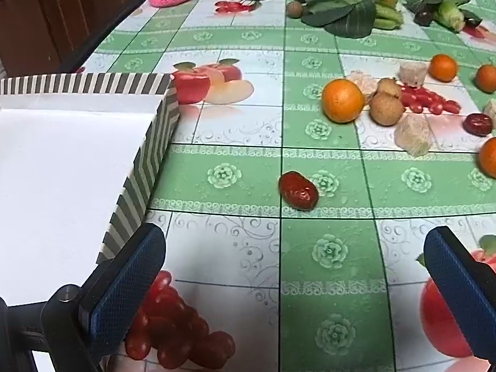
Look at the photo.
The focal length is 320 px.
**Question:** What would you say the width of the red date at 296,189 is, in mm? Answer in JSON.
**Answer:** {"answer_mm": 19}

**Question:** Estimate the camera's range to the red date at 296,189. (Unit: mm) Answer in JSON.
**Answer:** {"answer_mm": 187}

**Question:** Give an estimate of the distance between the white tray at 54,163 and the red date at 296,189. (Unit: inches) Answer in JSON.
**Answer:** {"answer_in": 7.3}

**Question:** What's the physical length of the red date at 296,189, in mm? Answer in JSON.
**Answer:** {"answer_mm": 28}

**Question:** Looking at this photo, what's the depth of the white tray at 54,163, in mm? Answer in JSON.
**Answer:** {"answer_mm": 190}

